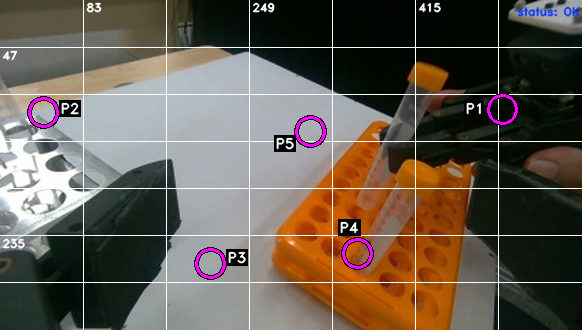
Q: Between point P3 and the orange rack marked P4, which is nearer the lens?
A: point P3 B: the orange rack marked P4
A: B: the orange rack marked P4
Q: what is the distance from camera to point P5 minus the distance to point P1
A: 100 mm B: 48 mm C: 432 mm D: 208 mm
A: D: 208 mm
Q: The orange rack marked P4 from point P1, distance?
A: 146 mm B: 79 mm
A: A: 146 mm
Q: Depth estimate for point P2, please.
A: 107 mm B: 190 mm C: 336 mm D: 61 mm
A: C: 336 mm
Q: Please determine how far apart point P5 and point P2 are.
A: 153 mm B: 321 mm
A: B: 321 mm
